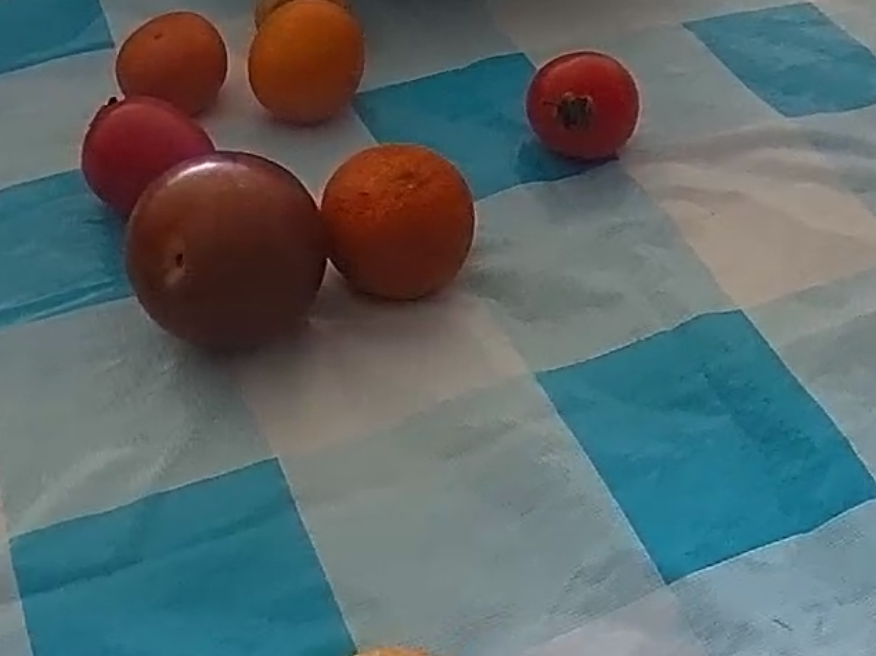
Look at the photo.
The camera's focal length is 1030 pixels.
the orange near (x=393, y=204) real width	3.2 cm.
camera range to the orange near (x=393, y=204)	21.3 cm.
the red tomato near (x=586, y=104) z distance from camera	23.8 cm.
